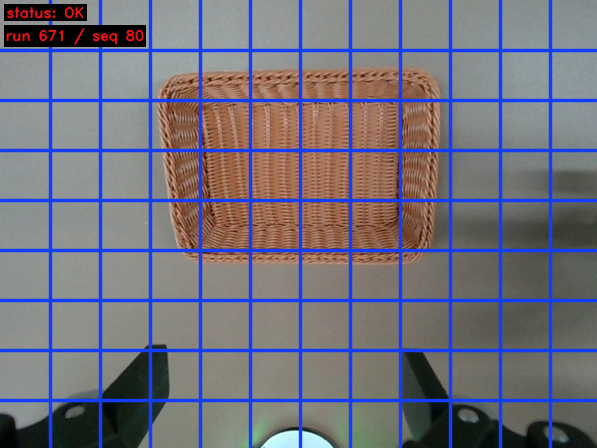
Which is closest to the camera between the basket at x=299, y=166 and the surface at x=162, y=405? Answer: the surface at x=162, y=405
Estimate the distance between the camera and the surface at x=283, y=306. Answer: 630 millimeters
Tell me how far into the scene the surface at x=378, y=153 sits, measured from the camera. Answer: 546 millimeters
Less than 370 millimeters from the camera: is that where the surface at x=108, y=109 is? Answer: no
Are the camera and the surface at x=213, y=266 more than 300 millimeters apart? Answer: yes
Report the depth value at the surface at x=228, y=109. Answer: 545 millimeters
